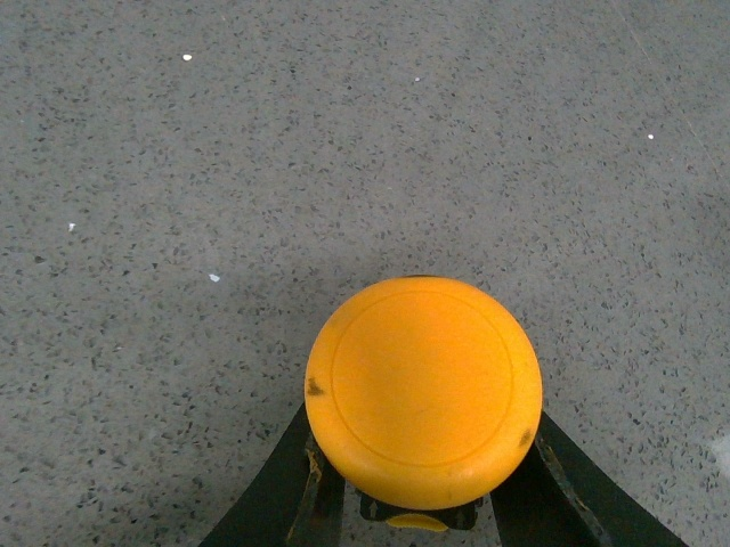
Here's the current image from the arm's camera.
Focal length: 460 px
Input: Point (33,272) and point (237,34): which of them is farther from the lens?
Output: Point (237,34)
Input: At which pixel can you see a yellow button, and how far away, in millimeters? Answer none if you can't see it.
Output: (422,389), 69 mm
